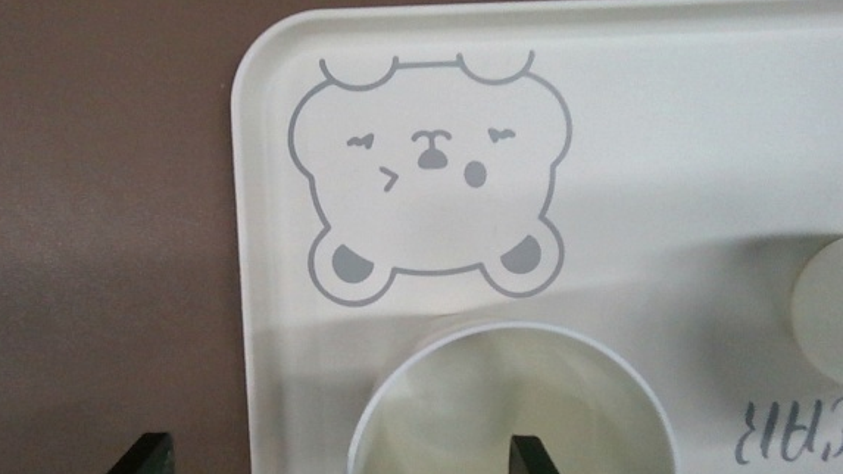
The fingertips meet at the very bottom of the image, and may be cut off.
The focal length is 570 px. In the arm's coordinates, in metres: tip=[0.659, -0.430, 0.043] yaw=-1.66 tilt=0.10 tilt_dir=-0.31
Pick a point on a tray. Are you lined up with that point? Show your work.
Tray: at (648, 214)
Where the gripper would land: (341, 466)
Error right in the picture ≈ 0.113 m
Error up in the picture ≈ 0.074 m
Picture right, in the arm's axes = (cos(yaw), sin(yaw)) = (cos(-1.66), sin(-1.66)) = (-0.089, -0.996)
Picture up, in the arm's axes = (-sin(yaw), cos(yaw)) = (0.996, -0.089)
Move = error right · picture right + error up · picture up = 0.113 · (-0.089, -0.996) + 0.074 · (0.996, -0.089) = (0.064, -0.119) m
Target = tip + move = (0.659, -0.430) + (0.064, -0.119) = (0.723, -0.549) m
Distance to move = √(0.064² + (-0.119)²) = 0.135 m
Lined up (within 0.02 m)? 0.135 ≥ 0.02, so no
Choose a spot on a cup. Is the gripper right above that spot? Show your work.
Cup: at (428, 449)
Where the gripper would land: (341, 466)
Error right in the picture ≈ 0.029 m
Error up in the picture ≈ -0.010 m, ignoring height (the point only appears above the landing spot because of the viewpoint)
Picture right, in the arm's axes = (cos(yaw), sin(yaw)) = (cos(-1.66), sin(-1.66)) = (-0.089, -0.996)
Picture up, in the arm's axes = (-sin(yaw), cos(yaw)) = (0.996, -0.089)
Move = error right · picture right + error up · picture up = 0.029 · (-0.089, -0.996) + (-0.010) · (0.996, -0.089) = (-0.013, -0.028) m
Target = tip + move = (0.659, -0.430) + (-0.013, -0.028) = (0.646, -0.458) m
Distance to move = √((-0.013)² + (-0.028)²) = 0.031 m
Lined up (within 0.02 m)? 0.031 ≥ 0.02, so no
